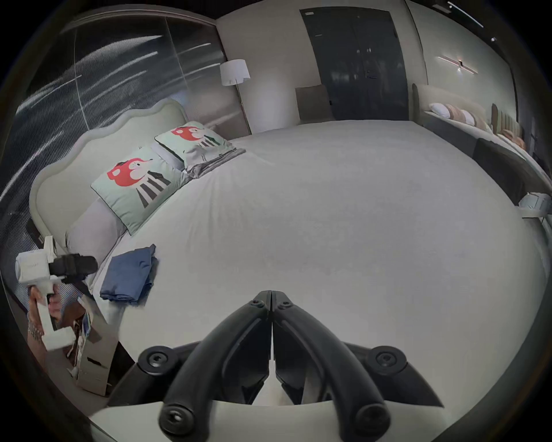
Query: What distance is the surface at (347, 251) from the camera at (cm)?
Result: I'd say 24.6cm.
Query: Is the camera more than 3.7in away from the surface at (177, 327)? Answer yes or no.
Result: yes
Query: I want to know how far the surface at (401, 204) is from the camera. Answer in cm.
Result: Depth: 28.4cm.
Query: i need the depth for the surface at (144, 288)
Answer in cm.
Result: It's about 29.3cm away.
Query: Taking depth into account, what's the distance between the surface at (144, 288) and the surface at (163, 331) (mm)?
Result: It's about 150mm.
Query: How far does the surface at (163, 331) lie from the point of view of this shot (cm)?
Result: It's about 20.6cm away.
